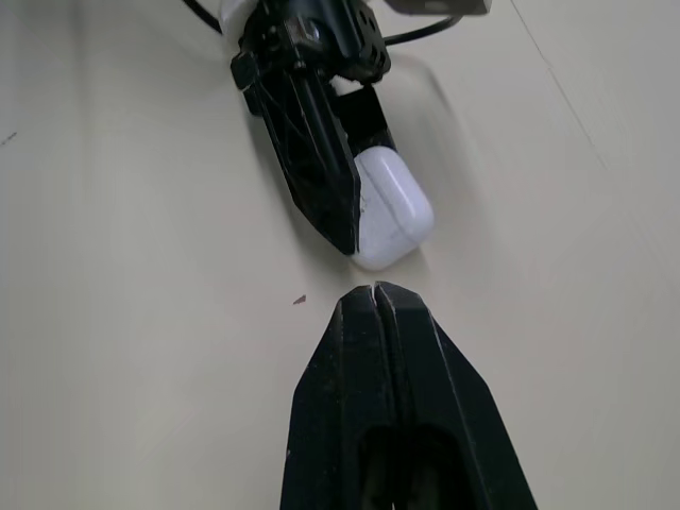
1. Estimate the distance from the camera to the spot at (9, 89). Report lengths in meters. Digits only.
0.190
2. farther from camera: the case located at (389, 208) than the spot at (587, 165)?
no
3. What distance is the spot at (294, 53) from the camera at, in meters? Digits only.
0.161
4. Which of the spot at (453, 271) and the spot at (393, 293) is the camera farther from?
spot at (453, 271)
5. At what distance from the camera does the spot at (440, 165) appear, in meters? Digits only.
0.240
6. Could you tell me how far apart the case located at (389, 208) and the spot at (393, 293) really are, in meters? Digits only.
0.104
